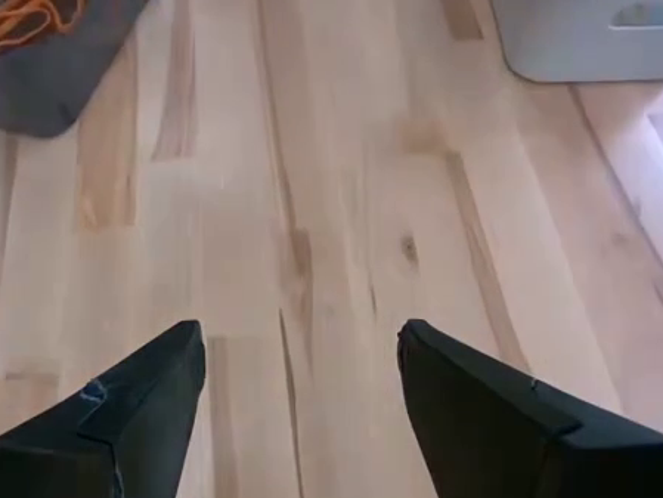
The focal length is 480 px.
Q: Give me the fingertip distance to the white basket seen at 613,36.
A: 0.320 meters
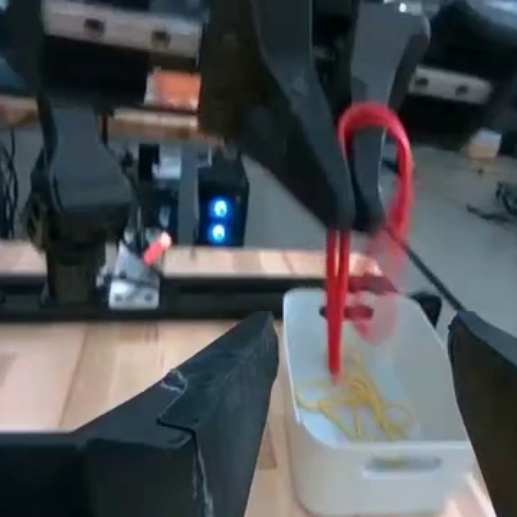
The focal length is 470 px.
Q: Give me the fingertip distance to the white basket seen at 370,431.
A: 0.340 meters
